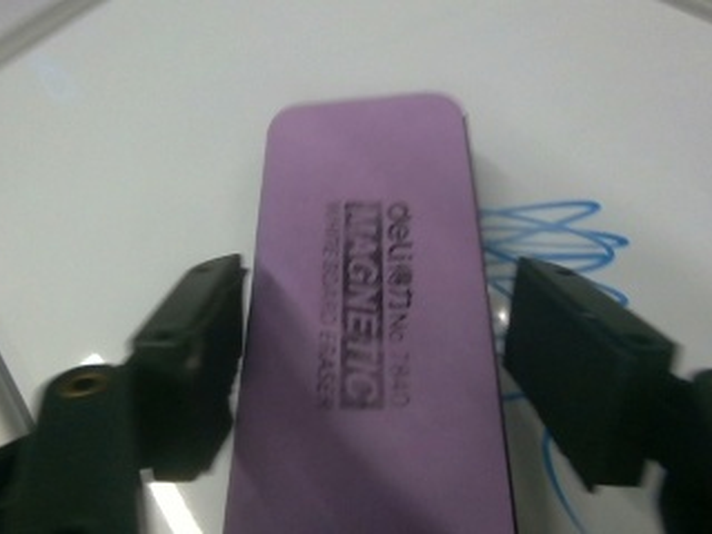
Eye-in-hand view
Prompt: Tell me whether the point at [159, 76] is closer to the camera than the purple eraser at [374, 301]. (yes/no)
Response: no

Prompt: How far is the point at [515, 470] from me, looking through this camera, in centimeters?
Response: 11.1 cm

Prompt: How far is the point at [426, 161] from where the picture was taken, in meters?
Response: 0.108 m

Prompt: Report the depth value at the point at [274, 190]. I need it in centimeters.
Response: 10.6 cm

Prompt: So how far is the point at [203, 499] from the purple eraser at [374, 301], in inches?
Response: 2.4 in

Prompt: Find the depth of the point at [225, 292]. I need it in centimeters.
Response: 8.5 cm

